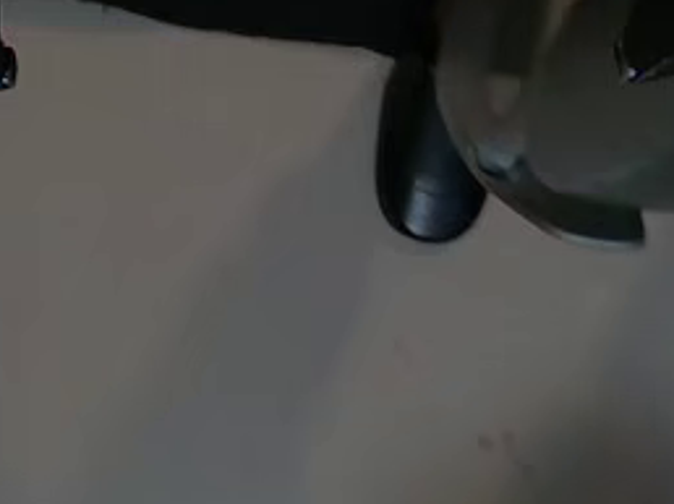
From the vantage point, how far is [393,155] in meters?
0.615

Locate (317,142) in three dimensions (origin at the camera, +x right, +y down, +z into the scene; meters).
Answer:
(-0.012, -0.064, 0.617)

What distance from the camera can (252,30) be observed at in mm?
623

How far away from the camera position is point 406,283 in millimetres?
630

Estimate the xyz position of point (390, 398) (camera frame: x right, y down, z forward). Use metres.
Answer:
(0.030, 0.084, 0.633)

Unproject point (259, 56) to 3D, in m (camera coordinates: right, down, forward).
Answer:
(-0.045, -0.115, 0.611)

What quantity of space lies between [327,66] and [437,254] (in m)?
0.127

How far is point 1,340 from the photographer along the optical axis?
60.8 cm

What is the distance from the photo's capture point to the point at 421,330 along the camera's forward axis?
2.071 ft

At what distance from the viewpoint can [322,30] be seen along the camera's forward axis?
616 mm

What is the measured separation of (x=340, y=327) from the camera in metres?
0.630

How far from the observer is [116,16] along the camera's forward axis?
597 mm

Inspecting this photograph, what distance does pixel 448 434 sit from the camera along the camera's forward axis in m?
0.632
